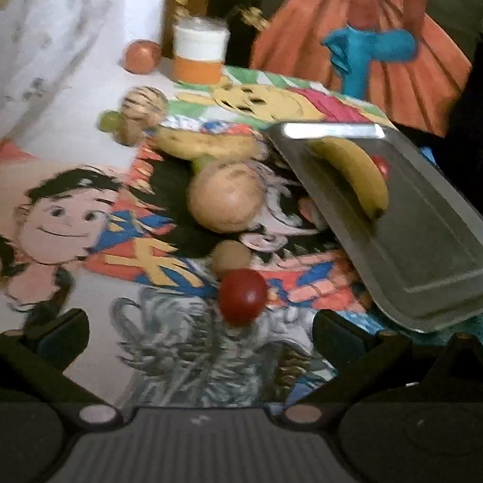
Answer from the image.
(1) Suppose the yellow banana and the reddish-orange fruit at (142, 57) were aligned directly in front of the lens, one behind the other. Which would hide the other, the yellow banana or the reddish-orange fruit at (142, 57)?
Solution: the yellow banana
(2) Were the two exactly the same model, which would appear tinier in this gripper's view, the large pale round fruit at (225, 197) or the white-and-orange jar?
Solution: the white-and-orange jar
(3) A vertical line sweeps across the photo from left to right. Which does it reach last, the reddish-orange fruit at (142, 57) or the yellow banana?
Solution: the yellow banana
(4) To slide the yellow banana toward the white-and-orange jar, which way should I push it, right or left, from the camera's view?
Solution: left
(5) If the robot must leave behind whichever item appears nearer the top of the photo, which of the white-and-orange jar or the yellow banana does it take?
Solution: the yellow banana
(6) To move the reddish-orange fruit at (142, 57) away from the middle of the image, do I slide it left or right?
Solution: left
